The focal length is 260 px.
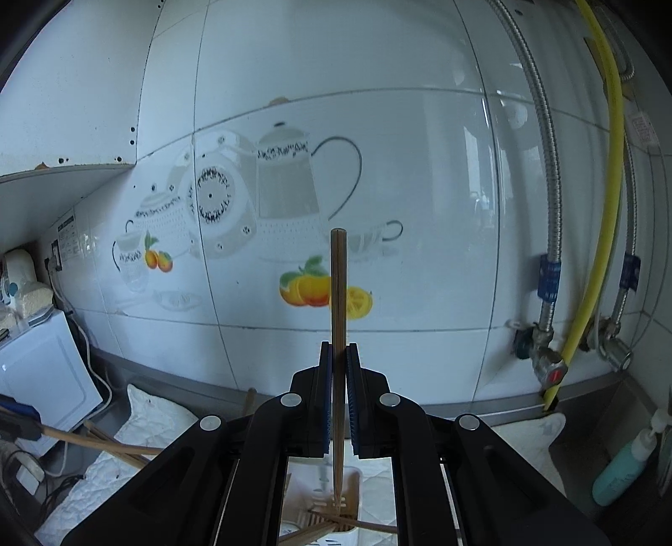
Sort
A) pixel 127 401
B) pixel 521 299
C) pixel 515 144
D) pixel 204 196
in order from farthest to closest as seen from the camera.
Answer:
pixel 127 401
pixel 204 196
pixel 521 299
pixel 515 144

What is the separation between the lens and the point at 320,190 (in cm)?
24.0

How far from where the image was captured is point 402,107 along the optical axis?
19.8 cm

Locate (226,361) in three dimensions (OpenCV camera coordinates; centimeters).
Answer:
(-15.5, 10.8, 33.5)

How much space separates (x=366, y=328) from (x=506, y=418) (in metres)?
0.230

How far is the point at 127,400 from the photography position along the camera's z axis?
1.409 feet

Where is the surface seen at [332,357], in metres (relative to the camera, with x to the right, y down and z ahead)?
(-0.001, 0.033, 0.115)

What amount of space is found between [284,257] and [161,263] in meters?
0.196

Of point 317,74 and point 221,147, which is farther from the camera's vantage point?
point 221,147

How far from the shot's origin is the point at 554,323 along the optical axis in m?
0.227

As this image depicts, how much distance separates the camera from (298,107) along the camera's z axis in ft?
0.707

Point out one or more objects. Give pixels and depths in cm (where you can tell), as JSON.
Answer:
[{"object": "yellow hose", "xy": [611, 211]}, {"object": "slim brown chopstick", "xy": [337, 293], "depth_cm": 11.4}]

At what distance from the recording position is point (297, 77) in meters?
0.204

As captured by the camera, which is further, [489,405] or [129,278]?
[129,278]

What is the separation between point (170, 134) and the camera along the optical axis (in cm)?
24.5

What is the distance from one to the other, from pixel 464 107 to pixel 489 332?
0.786 feet

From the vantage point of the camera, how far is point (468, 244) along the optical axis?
0.227 m

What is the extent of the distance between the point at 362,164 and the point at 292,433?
0.741 feet
